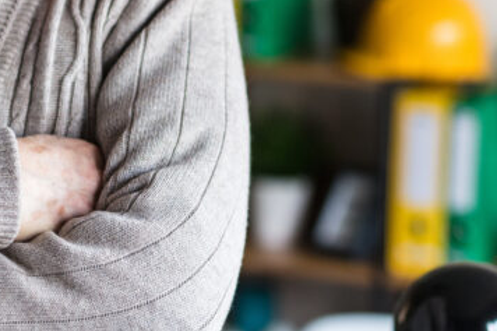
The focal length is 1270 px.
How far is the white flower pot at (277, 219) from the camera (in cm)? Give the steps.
Endpoints: (281, 176), (281, 253)
Real span ≈ 19.3 cm
Apparent span = 253 − 176 = 77 px
Depth = focal length × real span / apparent span = 1270 × 19.3 / 77 = 318.3 cm
